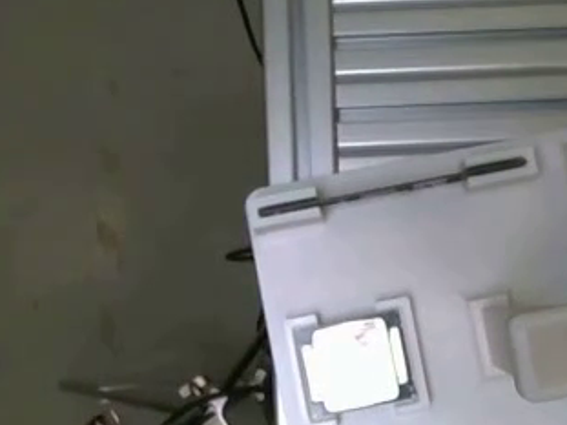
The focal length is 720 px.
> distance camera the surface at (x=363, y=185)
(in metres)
~0.365 metres
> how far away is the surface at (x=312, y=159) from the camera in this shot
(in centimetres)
~39.3 centimetres
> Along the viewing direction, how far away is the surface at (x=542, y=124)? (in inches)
~14.9 inches
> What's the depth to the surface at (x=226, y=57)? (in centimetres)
~133.5 centimetres
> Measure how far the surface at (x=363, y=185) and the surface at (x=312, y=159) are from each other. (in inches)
~1.6 inches
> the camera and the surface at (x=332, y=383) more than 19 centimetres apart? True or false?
true
